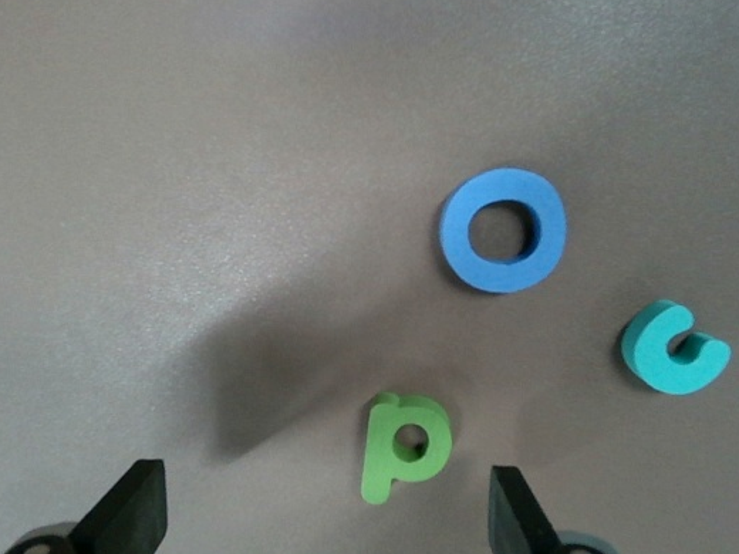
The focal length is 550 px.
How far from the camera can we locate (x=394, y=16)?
0.14m

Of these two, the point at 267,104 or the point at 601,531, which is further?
the point at 601,531

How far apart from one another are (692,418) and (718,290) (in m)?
0.04

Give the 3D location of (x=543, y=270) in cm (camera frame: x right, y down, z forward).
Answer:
(4.6, -0.2, 14.6)

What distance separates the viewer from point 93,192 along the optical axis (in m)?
0.15

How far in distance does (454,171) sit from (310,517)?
0.12m

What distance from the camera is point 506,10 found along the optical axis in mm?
141

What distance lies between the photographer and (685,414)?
160 mm

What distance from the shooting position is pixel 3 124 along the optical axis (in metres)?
0.15

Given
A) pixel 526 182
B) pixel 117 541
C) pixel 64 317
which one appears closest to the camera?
pixel 117 541

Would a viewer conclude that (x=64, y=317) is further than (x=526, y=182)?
Yes

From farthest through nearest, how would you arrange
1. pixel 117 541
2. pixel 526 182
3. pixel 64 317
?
pixel 64 317 > pixel 526 182 > pixel 117 541

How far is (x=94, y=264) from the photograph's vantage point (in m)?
0.16

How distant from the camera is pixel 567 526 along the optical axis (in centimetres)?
16.9

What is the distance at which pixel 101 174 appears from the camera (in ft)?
0.50

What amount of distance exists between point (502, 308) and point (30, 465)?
156mm

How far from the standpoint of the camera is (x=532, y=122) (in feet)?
0.48

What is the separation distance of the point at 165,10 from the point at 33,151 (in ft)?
0.18

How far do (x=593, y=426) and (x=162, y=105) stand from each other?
153 mm

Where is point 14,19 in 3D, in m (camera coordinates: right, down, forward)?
(-0.095, -0.069, 0.146)

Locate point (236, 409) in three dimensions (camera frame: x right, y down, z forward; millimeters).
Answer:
(-40, 40, 166)

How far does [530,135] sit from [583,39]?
0.088 ft
